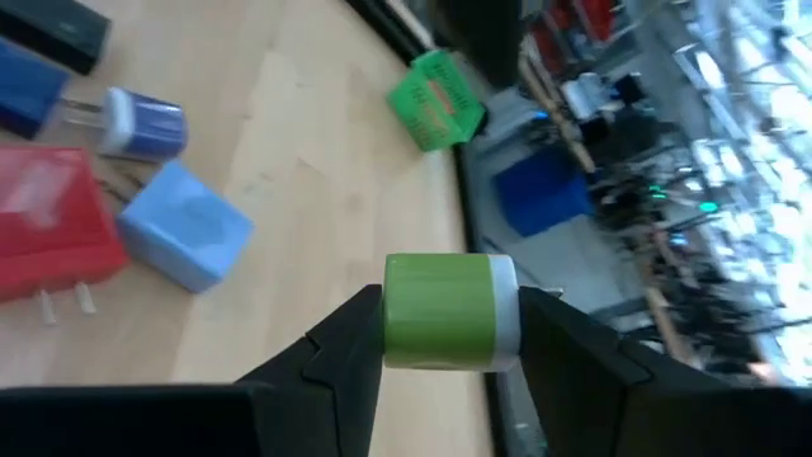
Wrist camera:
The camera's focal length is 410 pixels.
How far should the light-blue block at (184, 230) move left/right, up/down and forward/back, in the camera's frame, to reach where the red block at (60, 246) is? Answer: 2.5 cm left, 0.6 cm down and 4.2 cm back
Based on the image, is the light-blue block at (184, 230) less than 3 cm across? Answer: no
